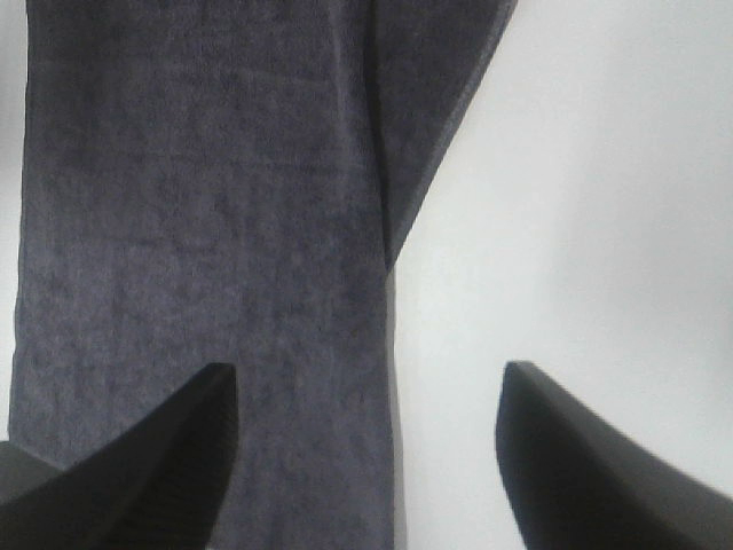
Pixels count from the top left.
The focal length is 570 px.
Q1. Please give the three-axis offset from the jaws to the dark charcoal towel at (233, 157). In cm, please.
A1. left by 7.3; up by 0.6; forward by 23.4

